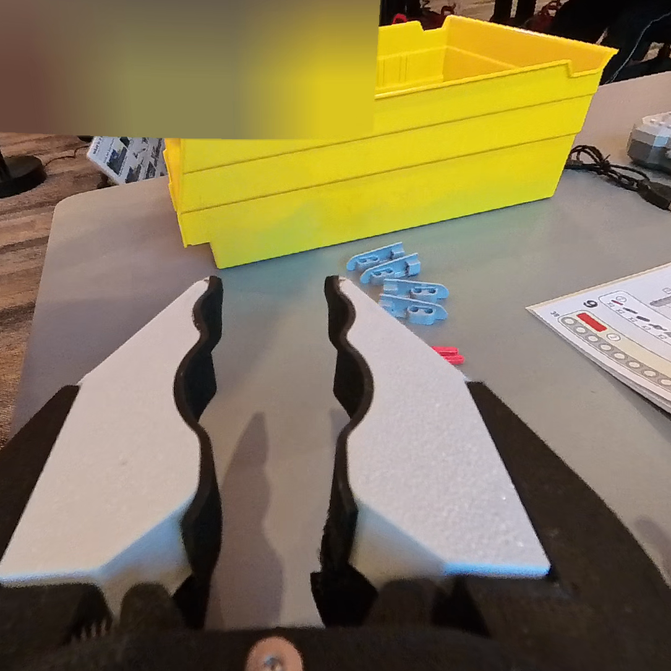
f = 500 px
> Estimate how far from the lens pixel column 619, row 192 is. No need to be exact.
The depth is 40 centimetres.
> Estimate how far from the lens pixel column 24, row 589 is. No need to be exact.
The depth is 6 centimetres.
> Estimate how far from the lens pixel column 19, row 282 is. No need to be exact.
The depth is 166 centimetres.
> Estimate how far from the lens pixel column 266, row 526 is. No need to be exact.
The depth is 20 centimetres.
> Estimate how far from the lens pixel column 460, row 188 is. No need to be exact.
The depth is 37 centimetres.
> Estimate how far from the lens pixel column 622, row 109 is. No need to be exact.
The depth is 55 centimetres.
